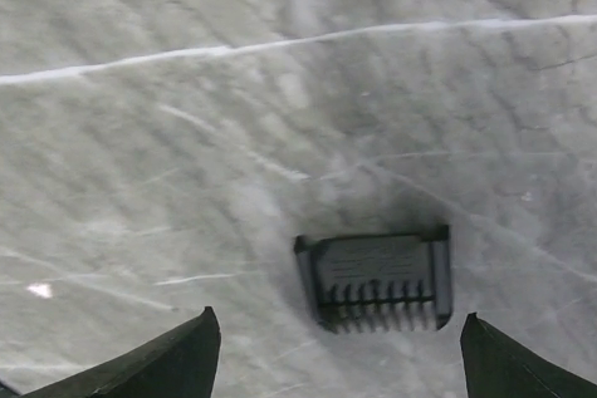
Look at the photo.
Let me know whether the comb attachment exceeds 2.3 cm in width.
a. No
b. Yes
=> b.
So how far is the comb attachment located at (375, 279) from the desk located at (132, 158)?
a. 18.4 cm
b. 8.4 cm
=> b.
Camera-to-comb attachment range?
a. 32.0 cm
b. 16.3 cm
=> b.
